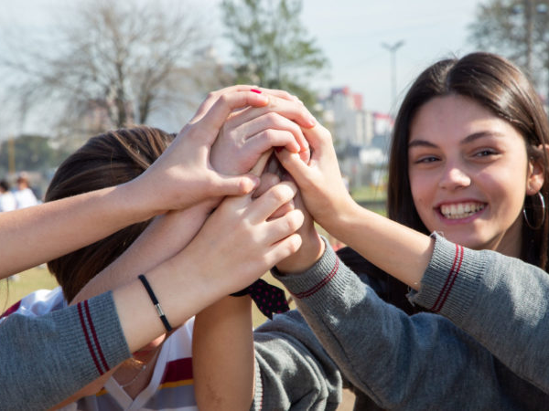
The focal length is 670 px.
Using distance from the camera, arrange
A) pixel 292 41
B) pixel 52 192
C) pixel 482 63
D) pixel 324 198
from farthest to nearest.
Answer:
1. pixel 292 41
2. pixel 482 63
3. pixel 52 192
4. pixel 324 198

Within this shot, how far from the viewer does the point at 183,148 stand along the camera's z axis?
5.07 ft

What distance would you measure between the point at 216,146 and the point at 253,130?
11 cm

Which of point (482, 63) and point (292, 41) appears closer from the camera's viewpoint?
point (482, 63)

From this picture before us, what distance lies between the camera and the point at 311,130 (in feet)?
5.73

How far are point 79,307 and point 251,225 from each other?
1.50 ft

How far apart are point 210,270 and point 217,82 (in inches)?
1076

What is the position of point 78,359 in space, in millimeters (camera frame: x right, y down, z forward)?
(-349, 274, 1187)

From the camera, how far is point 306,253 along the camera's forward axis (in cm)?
161

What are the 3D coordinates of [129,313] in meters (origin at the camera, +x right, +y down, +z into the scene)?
(-0.28, 0.21, 1.28)

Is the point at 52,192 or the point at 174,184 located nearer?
the point at 174,184

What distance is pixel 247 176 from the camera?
1.62 metres

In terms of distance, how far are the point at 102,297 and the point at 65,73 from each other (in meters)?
26.6

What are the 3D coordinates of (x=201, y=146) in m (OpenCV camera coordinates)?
(-0.17, -0.14, 1.57)

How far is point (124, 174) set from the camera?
1.87 m

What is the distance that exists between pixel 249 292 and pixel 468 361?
58 centimetres

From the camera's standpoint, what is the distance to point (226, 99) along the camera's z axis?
1.65m

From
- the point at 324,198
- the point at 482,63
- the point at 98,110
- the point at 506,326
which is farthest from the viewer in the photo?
the point at 98,110

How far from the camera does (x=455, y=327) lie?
70.1 inches

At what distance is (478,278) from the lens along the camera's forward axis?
140 cm

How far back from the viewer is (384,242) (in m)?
1.53

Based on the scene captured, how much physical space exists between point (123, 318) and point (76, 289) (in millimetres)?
645

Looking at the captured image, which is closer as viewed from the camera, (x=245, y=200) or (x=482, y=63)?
(x=245, y=200)
